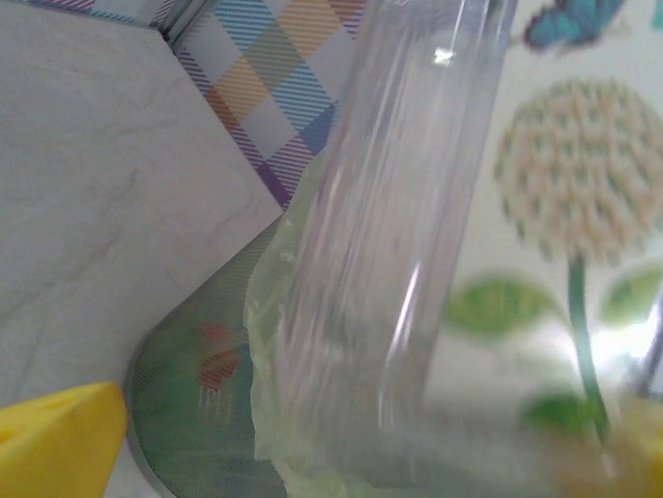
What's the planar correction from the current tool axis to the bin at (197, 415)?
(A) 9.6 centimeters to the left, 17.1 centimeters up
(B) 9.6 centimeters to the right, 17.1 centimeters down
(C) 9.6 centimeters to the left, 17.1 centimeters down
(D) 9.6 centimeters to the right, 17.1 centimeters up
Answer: C
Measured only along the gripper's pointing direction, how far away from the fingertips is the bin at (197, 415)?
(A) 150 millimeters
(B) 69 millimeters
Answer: A
